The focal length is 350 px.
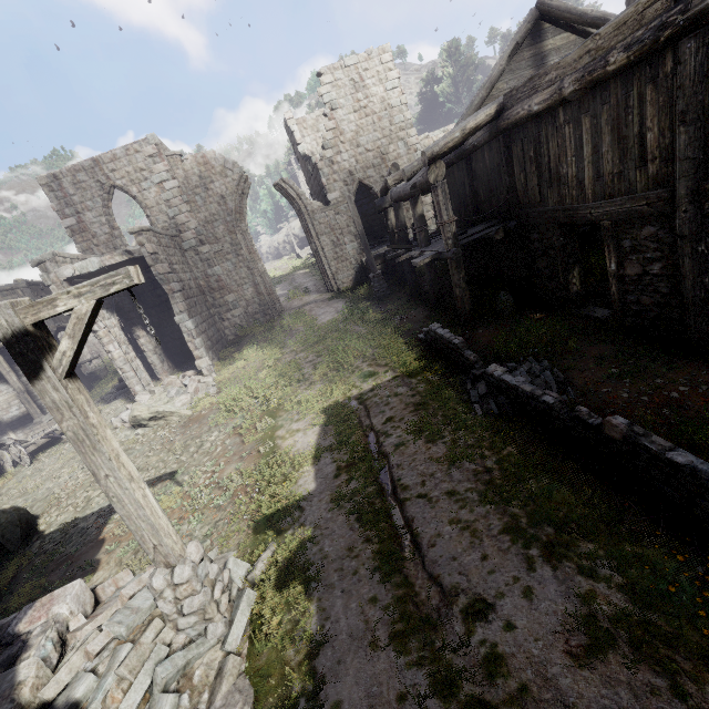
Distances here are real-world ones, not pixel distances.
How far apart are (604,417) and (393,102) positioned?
66.7ft

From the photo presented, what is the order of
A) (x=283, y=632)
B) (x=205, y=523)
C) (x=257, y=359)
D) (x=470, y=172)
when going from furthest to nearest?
(x=257, y=359) → (x=470, y=172) → (x=205, y=523) → (x=283, y=632)

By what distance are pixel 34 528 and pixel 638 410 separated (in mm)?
14040

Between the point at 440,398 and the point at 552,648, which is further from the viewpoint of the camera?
the point at 440,398

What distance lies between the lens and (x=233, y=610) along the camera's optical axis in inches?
191

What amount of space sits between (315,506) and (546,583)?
3613 mm

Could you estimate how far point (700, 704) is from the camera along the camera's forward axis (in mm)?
2742

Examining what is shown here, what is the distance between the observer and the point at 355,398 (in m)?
9.21

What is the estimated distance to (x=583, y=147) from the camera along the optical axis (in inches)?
292

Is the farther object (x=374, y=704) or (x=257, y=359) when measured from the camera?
(x=257, y=359)

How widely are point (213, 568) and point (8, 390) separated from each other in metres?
23.8

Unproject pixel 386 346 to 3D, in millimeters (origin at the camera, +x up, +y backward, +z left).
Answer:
(266, -11359, -1012)

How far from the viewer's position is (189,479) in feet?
28.4

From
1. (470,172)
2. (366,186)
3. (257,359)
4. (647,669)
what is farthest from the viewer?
(366,186)

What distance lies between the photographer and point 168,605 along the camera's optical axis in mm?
4469

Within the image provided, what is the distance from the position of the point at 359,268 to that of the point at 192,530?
17.0 metres

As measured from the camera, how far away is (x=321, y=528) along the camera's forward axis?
567 centimetres

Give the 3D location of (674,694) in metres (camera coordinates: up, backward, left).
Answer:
(-2.71, -2.82, -2.55)

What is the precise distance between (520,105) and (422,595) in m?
10.4

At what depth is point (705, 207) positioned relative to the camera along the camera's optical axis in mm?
5551

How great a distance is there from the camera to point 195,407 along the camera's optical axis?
42.5ft

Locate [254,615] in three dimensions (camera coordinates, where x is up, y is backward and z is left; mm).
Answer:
(-3547, -4820, 1363)

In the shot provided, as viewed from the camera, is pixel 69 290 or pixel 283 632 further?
pixel 283 632
